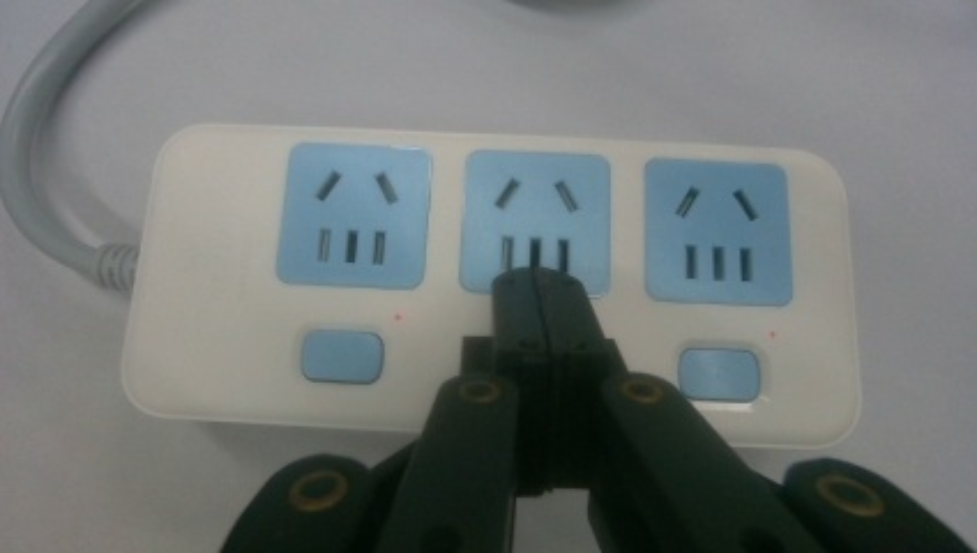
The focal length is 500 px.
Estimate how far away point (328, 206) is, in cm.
11.7
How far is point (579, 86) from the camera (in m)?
0.155
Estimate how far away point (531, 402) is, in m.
0.076
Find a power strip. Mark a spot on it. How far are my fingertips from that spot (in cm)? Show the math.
Where the fingertips would meet: at (527, 305), depth: about 11.2 cm
Power strip: at (231, 321), depth: about 11.3 cm
Ahead = object depth - fingertip depth = 11.3 - 11.2 = 0.1 cm
Right of the fingertips: about -6.7 cm
Down from the fingertips: about 0.4 cm
Straight-line distance = sqrt(ahead^2 + right^2 + down^2) = sqrt(0.1^2 + (-6.7)^2 + 0.4^2) = 6.7 cm
